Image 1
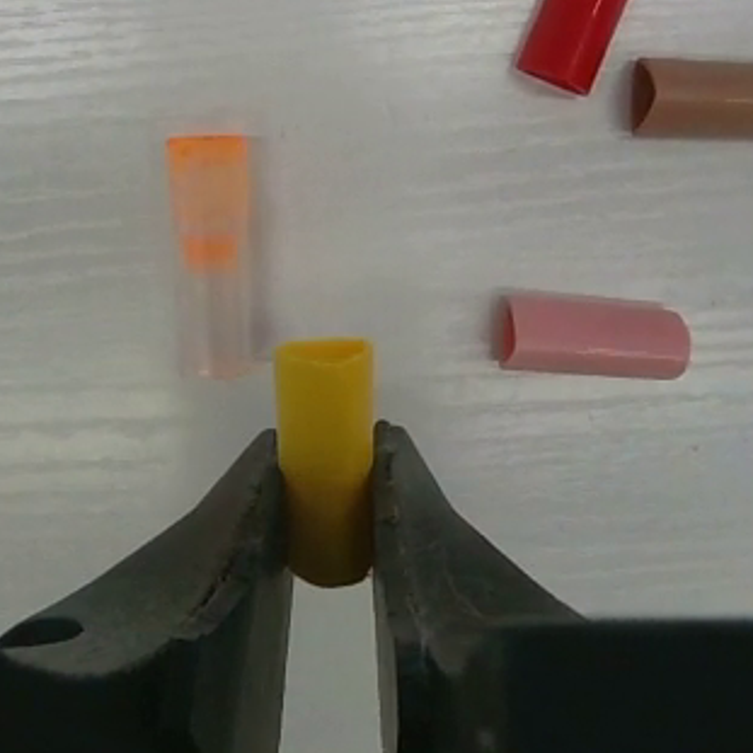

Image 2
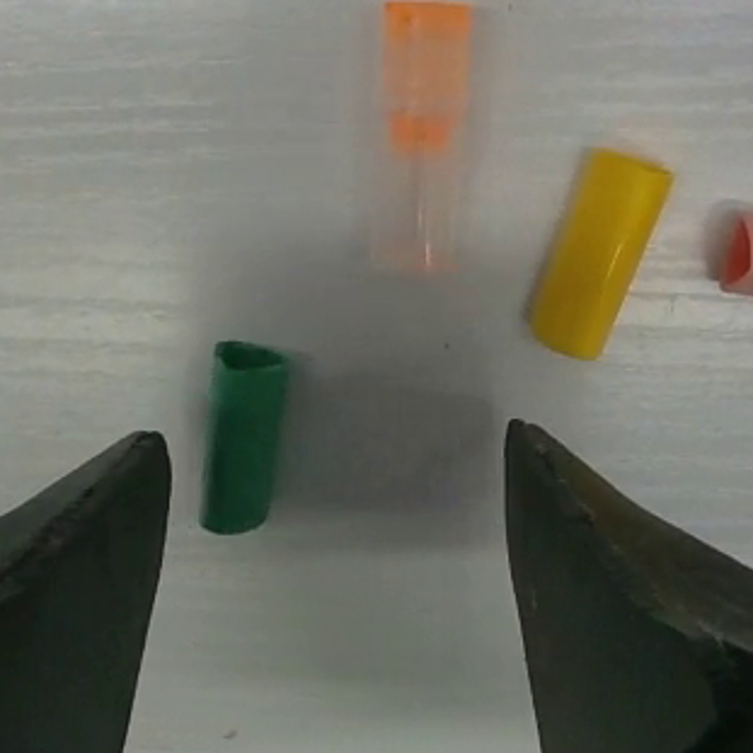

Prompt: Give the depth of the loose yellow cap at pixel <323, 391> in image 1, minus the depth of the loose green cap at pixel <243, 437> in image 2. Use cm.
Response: -3.2cm.

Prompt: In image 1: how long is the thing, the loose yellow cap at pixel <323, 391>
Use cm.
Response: ~3.3cm.

